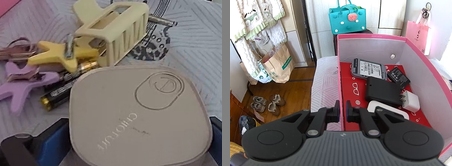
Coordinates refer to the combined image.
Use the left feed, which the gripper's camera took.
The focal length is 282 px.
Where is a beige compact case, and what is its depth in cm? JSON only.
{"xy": [136, 119], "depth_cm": 12.2}
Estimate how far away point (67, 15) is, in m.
0.25
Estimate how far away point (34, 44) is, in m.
0.22
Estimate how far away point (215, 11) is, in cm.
25.6
